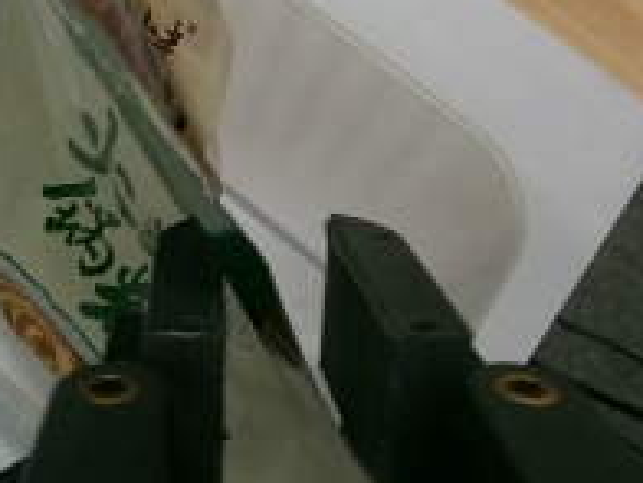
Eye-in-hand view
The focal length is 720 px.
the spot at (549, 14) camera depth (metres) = 0.355
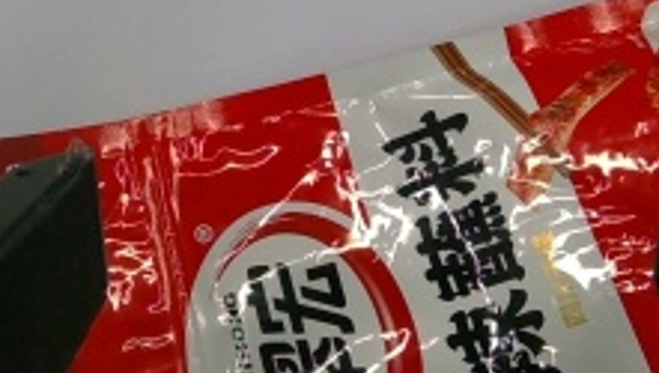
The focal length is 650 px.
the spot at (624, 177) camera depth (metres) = 0.180
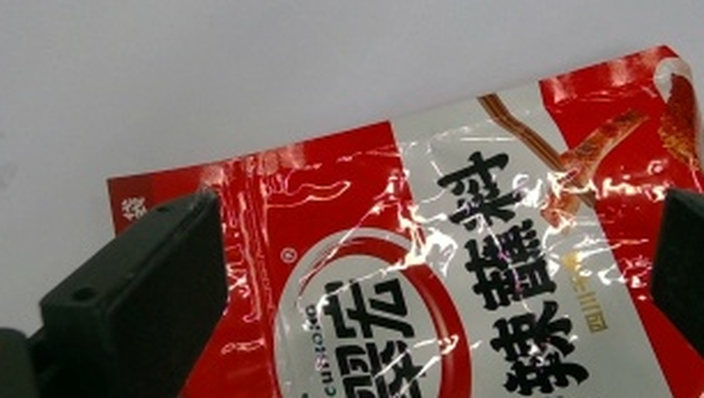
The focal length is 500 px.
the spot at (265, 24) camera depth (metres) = 0.217
